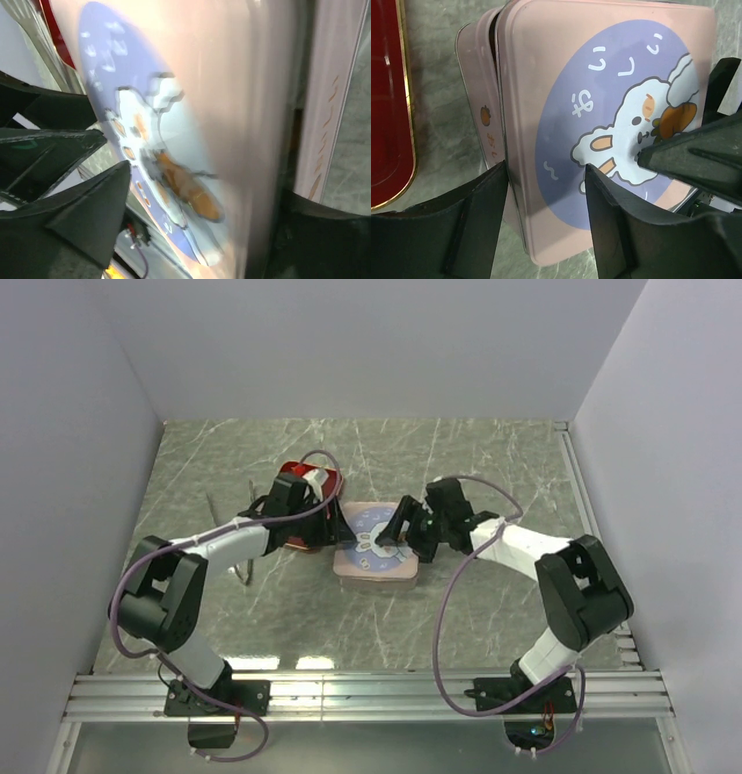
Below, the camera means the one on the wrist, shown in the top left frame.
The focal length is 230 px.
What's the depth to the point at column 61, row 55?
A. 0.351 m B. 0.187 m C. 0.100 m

A

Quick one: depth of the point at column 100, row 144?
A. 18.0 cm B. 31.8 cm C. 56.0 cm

A

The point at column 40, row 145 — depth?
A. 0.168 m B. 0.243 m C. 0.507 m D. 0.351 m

A

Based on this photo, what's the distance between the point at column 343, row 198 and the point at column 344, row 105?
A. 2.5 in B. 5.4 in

A

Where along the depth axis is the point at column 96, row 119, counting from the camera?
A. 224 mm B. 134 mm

A

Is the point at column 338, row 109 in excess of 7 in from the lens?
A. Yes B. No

B

